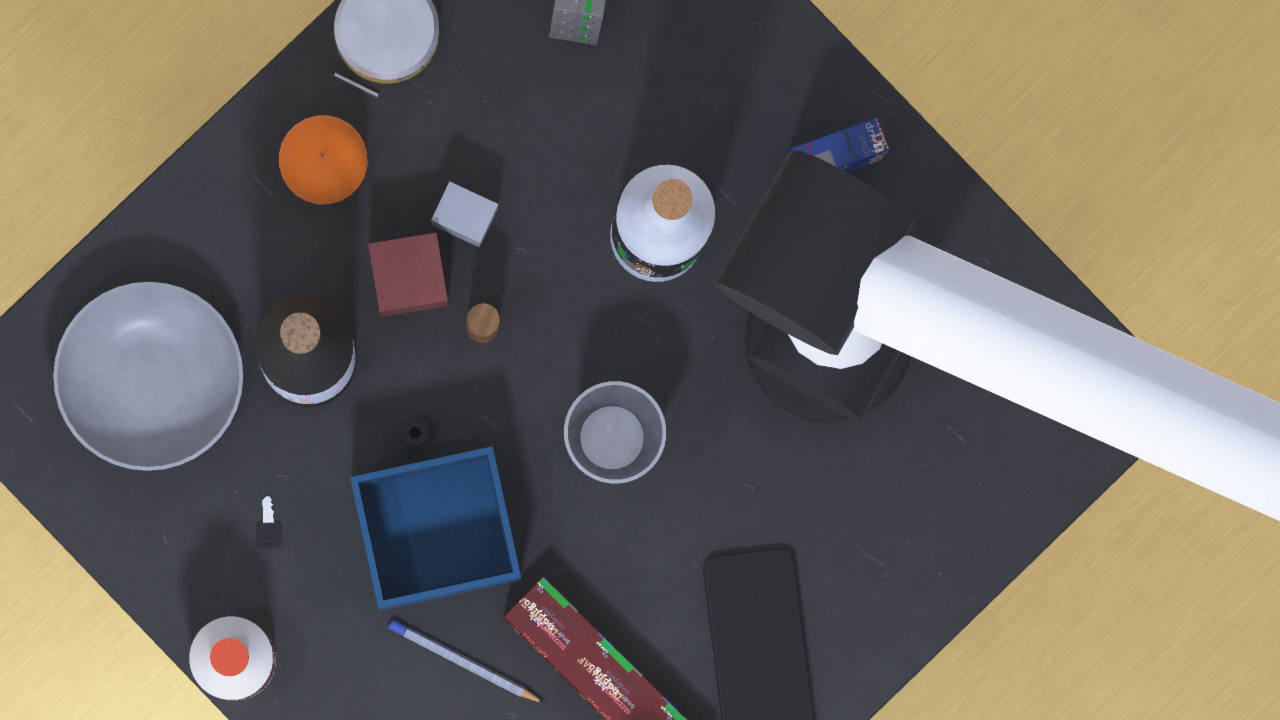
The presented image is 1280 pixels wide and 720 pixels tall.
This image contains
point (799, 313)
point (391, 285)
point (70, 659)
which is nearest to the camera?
point (799, 313)

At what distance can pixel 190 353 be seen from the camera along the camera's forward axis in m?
4.446

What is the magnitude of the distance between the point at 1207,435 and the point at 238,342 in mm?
873

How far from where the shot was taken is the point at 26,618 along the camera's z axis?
5320 millimetres

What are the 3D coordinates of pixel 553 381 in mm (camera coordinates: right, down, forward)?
(-70, 17, 4460)

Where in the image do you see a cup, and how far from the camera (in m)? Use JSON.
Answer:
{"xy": [615, 432], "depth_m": 4.455}

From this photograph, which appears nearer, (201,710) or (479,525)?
(479,525)

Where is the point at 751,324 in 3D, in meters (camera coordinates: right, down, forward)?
(0.090, -0.029, 4.435)

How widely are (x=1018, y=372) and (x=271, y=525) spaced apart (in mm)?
749

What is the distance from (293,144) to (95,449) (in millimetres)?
291

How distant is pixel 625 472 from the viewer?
4.415 meters

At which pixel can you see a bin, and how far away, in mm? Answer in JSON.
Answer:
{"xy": [435, 528], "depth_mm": 4445}

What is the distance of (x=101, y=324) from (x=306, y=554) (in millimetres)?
249

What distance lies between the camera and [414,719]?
4.437m

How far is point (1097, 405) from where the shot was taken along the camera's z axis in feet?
13.066

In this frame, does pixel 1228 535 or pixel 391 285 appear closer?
pixel 391 285

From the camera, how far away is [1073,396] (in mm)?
3980

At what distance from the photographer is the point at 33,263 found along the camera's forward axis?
5345 millimetres

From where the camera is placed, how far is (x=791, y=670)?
4.443 metres
